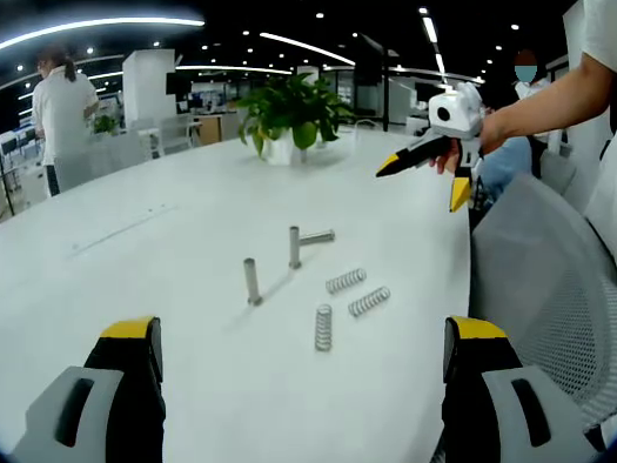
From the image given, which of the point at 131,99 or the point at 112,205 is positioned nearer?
the point at 112,205

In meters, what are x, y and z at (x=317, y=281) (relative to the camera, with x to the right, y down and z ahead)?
(0.012, 0.064, 0.313)

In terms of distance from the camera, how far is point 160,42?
3.501 m

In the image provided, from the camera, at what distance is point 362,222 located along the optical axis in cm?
45.5

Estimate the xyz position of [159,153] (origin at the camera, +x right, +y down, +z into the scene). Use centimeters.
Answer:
(-181.8, -93.1, 252.9)

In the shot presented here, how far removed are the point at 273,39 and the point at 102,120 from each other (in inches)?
166.46

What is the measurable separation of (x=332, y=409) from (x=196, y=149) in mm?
1208

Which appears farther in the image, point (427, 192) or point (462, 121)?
point (427, 192)

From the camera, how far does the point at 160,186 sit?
2.054 ft

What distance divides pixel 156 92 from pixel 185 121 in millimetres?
2771

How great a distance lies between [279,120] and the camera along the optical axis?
67.8cm

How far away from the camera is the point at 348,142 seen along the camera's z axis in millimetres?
1216

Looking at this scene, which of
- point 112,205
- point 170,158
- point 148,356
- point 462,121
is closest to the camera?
point 148,356

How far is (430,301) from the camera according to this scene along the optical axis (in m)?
0.274

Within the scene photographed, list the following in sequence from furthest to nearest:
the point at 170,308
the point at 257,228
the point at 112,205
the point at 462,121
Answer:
the point at 112,205 → the point at 257,228 → the point at 462,121 → the point at 170,308

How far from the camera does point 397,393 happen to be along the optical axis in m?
0.176

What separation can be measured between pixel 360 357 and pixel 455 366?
16.1 cm

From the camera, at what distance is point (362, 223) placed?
0.452 m

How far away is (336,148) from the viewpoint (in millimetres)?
1074

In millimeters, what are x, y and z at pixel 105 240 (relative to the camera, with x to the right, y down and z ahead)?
(-391, 25, 362)

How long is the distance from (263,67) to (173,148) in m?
3.935

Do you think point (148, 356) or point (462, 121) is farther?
point (462, 121)

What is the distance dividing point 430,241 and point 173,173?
783 millimetres
